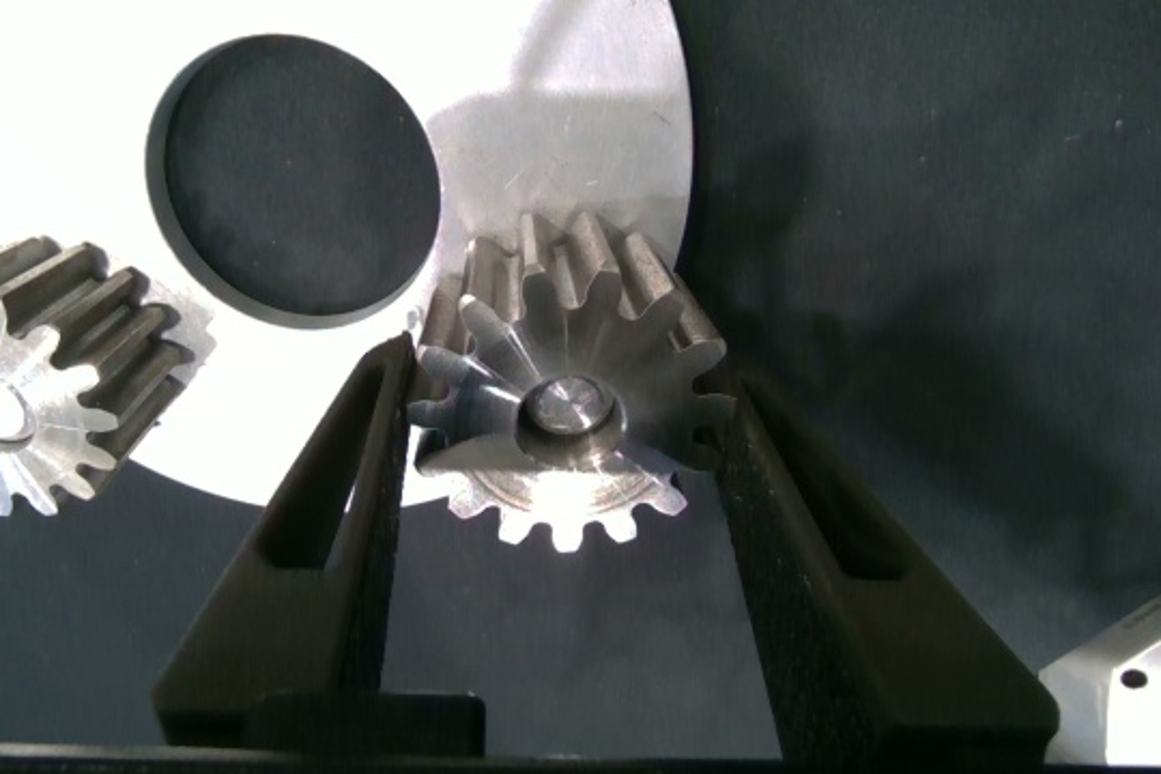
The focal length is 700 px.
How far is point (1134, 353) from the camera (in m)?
0.154
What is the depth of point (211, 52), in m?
0.118
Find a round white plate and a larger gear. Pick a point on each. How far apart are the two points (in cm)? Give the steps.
Round white plate: at (26, 130), depth: about 11.8 cm
Larger gear: at (551, 420), depth: about 10.8 cm
Gap across the image: about 10.1 cm
Depth gap = 11.8 - 10.8 = 1.0 cm
Straight-line distance = sqrt(gap across the image^2 + depth gap^2) = sqrt(10.1^2 + 1.0^2) = 10.1 cm
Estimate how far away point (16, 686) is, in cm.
18.7
